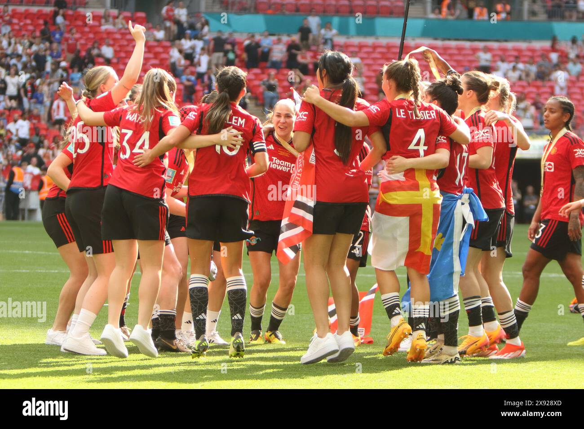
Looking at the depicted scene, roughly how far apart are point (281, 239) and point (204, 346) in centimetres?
98

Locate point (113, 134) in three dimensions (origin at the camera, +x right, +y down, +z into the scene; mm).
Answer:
(-1433, -644, 6297)

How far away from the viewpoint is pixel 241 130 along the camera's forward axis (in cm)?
570

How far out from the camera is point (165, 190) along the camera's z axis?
5773 millimetres

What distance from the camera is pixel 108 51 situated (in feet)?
83.8

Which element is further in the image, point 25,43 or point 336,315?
point 25,43

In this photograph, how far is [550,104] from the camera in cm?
725

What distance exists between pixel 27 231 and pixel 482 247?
14.6 m

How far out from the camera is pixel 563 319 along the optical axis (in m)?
8.76

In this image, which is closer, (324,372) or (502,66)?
(324,372)

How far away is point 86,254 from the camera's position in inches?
241

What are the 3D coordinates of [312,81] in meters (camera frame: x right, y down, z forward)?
(0.68, -4.34, 25.64)

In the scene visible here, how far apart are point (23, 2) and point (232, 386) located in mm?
26410

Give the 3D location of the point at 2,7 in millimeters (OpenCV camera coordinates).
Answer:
(-10113, -7215, 27359)

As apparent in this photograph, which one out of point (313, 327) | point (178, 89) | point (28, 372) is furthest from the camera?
point (178, 89)

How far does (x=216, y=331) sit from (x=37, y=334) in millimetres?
1548

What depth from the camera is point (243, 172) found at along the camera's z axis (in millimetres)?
5727

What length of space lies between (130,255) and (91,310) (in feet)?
1.92

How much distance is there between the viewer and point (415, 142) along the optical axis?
18.7 ft

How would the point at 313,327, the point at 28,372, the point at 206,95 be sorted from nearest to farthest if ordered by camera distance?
the point at 28,372
the point at 206,95
the point at 313,327

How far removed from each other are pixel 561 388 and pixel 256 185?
341 cm

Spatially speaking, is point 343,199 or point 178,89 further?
point 178,89

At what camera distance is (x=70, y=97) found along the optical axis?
6.29 metres
